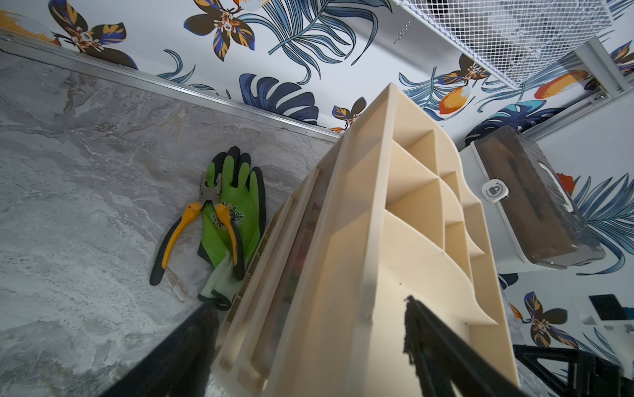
Q: Who's closer to the camera, the spot at pixel (269, 216) or the spot at pixel (279, 84)?
A: the spot at pixel (269, 216)
Q: Tell me the distance from the camera to the spot at pixel (211, 380). Answer in cm. Round it. Spell it out.
A: twenty-seven centimetres
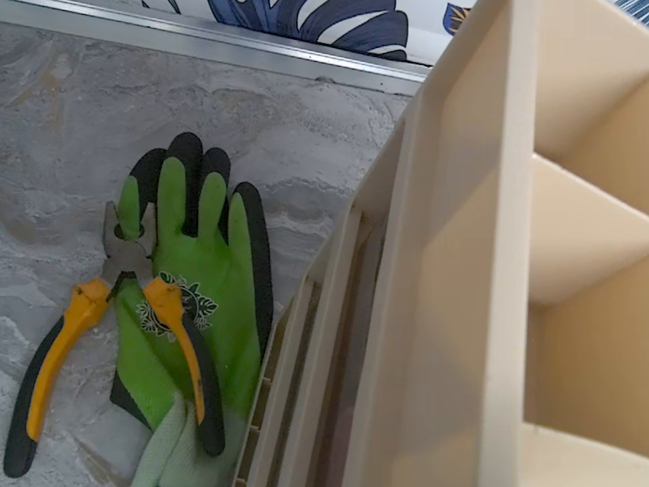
Q: Who's closer to the camera, the spot at pixel (174, 108) or the spot at pixel (16, 360)?
A: the spot at pixel (16, 360)
Q: Tell me the distance from the camera to the spot at pixel (56, 161). Answer in cm. Round it. Spell it out.
A: thirty-eight centimetres
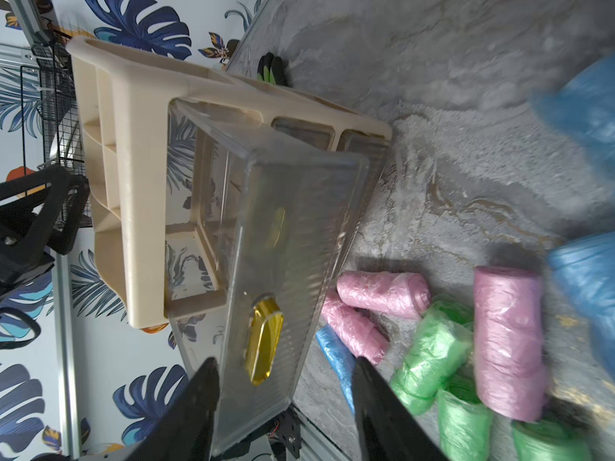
Q: Who's closer to the camera, the spot at pixel (349, 33) or the spot at pixel (105, 412)?
A: the spot at pixel (349, 33)
Q: Tell me the distance from the camera to the spot at pixel (519, 32). Answer in cm. Round it. Spell it out.
A: twenty centimetres
